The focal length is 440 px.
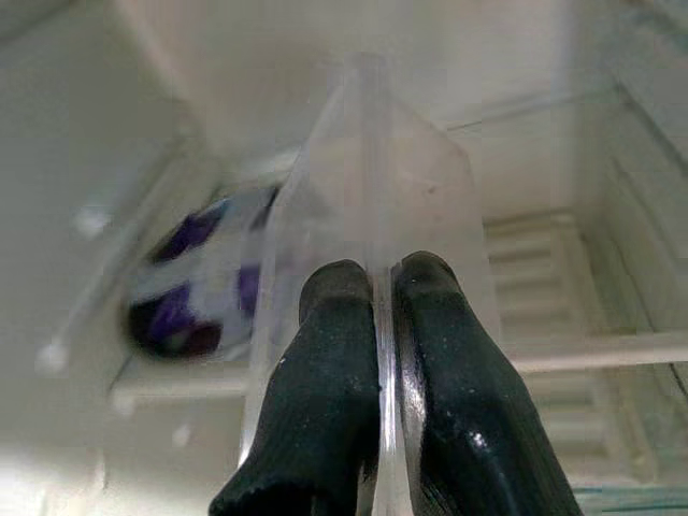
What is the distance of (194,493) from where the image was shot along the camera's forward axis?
345 mm

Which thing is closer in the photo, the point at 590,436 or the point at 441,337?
the point at 441,337

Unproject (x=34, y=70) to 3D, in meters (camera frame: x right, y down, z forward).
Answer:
(-0.190, -0.114, 0.266)

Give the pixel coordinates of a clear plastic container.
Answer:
[371, 173]

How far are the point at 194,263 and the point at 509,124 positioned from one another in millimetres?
256

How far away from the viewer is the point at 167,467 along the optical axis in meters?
0.324

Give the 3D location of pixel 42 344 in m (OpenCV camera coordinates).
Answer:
(-0.174, 0.052, 0.250)

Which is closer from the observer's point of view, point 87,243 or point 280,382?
point 280,382

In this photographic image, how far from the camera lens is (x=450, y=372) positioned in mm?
60

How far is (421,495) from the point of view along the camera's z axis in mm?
63

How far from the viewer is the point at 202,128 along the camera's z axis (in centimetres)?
38.5

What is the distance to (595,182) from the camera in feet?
1.146

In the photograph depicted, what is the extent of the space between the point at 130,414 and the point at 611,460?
322 mm

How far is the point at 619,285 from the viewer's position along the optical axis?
34.1 cm

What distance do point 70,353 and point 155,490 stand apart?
0.410 ft

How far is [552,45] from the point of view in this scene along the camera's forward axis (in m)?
0.290

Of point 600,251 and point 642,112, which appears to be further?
point 600,251

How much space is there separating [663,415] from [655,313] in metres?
0.068
